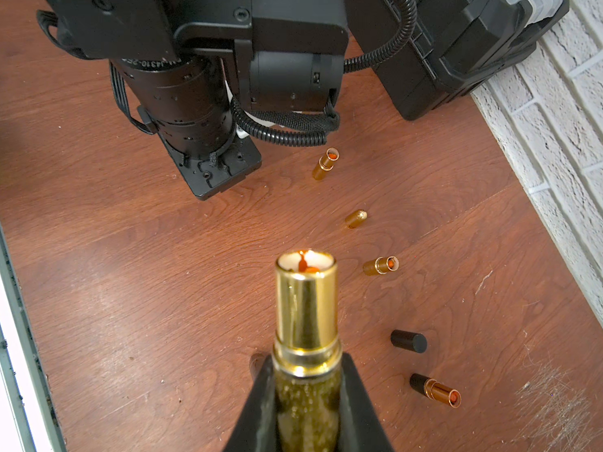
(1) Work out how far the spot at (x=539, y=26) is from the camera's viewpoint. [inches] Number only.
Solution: 13.3
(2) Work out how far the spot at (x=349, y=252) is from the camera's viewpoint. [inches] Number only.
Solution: 14.5
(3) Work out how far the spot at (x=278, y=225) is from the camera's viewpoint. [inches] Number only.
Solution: 13.9
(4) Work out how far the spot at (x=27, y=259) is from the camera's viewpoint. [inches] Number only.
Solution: 11.2
